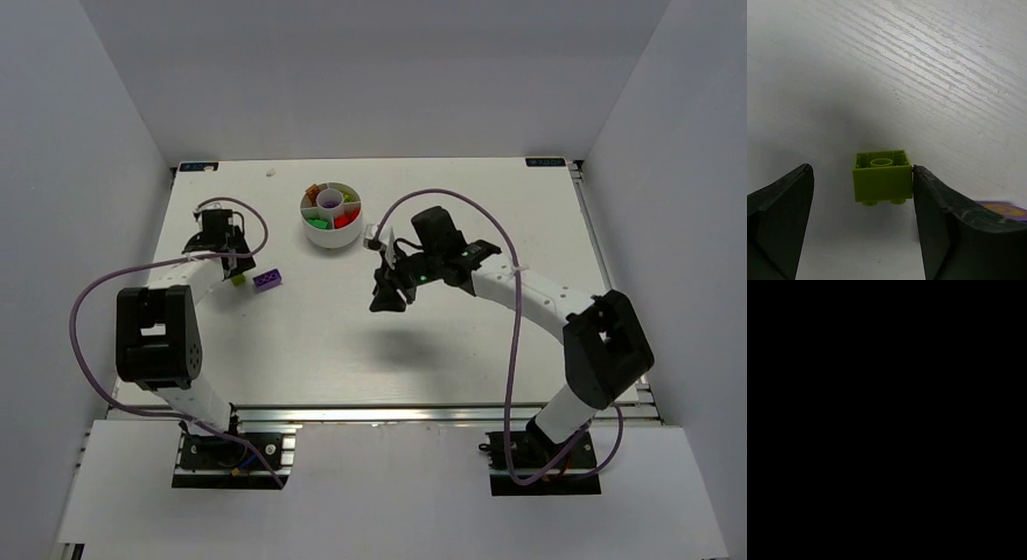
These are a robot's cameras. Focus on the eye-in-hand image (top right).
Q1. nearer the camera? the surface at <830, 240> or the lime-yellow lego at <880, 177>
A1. The lime-yellow lego at <880, 177> is in front.

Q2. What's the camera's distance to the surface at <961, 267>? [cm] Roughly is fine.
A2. That's 7 cm.

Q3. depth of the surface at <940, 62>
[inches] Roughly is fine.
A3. Depth: 6 in.

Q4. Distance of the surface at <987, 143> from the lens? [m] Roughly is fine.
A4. Maybe 0.18 m.

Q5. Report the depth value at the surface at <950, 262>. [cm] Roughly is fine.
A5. Maybe 8 cm.

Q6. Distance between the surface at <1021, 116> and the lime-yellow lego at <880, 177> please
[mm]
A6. Approximately 98 mm.

